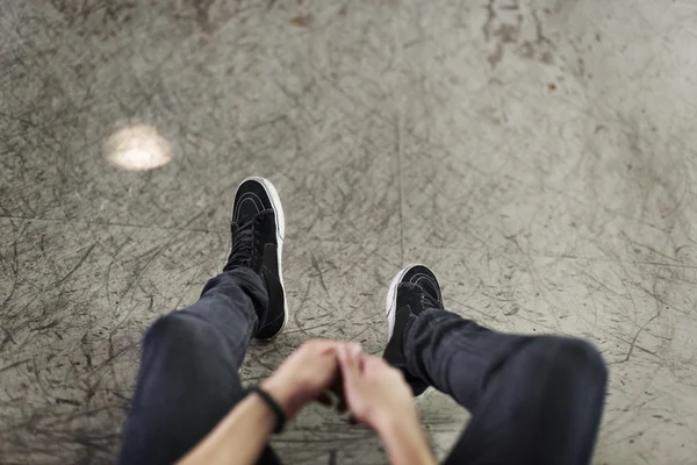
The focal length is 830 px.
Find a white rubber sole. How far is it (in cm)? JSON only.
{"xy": [279, 237], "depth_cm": 145.7}
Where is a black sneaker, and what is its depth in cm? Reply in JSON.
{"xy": [260, 248], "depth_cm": 141.8}
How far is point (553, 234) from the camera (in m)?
1.539
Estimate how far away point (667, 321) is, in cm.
146.5
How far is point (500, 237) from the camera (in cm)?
152.8
